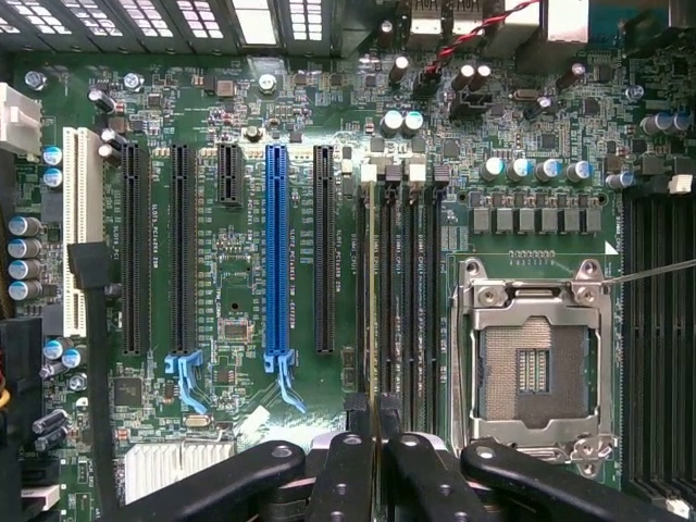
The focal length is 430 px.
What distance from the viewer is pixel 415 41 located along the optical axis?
0.612 ft

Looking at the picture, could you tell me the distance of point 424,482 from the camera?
0.279 ft

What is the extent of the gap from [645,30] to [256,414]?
24.4 cm

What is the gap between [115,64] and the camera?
0.188 metres

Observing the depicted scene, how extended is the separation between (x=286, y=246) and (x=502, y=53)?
0.431ft

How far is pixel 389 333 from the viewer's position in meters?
0.192

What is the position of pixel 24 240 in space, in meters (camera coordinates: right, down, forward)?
(-0.137, -0.011, 0.180)

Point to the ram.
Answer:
(371, 284)

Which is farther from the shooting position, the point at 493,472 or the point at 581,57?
the point at 581,57

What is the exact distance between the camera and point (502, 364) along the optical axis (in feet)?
0.638

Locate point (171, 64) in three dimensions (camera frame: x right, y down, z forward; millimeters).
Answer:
(-78, -90, 190)

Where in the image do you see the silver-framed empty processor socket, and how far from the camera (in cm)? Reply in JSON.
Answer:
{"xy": [535, 369], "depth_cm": 19.6}

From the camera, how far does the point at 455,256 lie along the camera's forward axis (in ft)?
0.643

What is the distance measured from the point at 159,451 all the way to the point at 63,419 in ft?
0.152

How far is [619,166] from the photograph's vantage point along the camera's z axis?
19.9cm

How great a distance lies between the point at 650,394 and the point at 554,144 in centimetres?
12.6

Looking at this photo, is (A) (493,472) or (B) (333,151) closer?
(A) (493,472)

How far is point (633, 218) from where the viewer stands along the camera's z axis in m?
0.197
